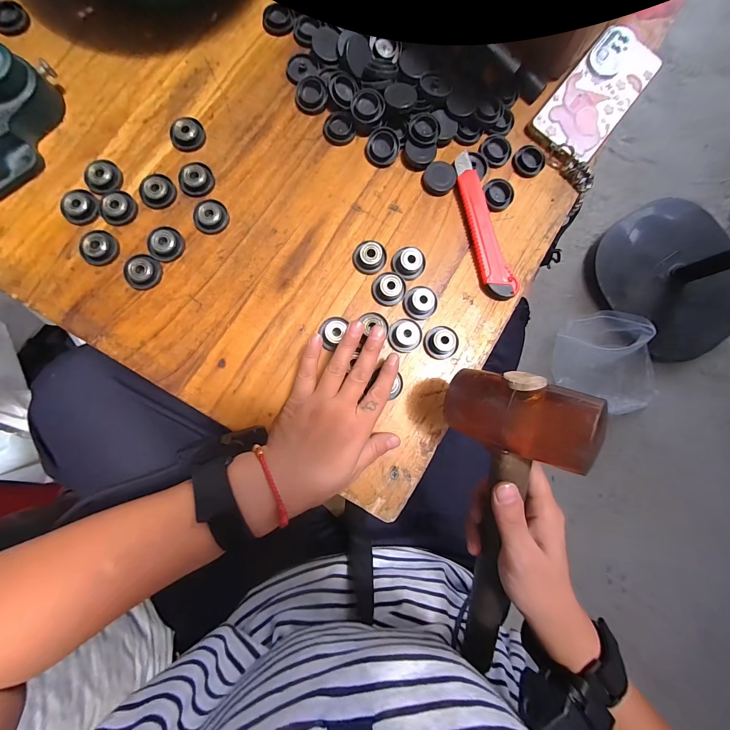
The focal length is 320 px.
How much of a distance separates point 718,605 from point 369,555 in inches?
58.52

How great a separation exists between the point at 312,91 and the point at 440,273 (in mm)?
228

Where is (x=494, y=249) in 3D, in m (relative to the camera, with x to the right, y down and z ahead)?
(0.132, -0.118, 0.325)

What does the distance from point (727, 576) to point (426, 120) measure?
163.0 centimetres

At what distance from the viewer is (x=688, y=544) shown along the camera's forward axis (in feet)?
3.71

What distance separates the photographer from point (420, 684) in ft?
0.69

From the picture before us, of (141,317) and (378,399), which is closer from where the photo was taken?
(378,399)

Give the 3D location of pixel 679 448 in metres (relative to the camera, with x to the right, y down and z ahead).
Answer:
(1.054, 0.280, 1.066)

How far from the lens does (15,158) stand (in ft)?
0.95

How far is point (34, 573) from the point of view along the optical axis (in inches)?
7.24

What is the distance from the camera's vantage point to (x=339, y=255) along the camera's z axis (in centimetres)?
32.1

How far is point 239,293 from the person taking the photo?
12.14 inches

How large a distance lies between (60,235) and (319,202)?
24.6 centimetres

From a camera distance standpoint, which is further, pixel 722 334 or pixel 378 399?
pixel 722 334

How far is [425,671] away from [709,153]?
1.64 metres

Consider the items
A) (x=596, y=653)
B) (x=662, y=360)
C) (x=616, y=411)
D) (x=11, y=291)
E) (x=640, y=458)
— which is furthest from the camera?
(x=640, y=458)

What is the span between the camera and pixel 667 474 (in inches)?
44.22

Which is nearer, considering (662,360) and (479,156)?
(479,156)

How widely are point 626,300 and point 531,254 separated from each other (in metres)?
0.76

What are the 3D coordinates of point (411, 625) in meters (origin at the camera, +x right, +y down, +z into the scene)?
(0.045, 0.252, 0.307)

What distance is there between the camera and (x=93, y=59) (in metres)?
0.32

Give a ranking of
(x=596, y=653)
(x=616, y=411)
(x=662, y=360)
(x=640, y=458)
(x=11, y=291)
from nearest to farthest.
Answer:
(x=596, y=653) → (x=11, y=291) → (x=616, y=411) → (x=662, y=360) → (x=640, y=458)

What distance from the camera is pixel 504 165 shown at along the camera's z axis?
344 mm
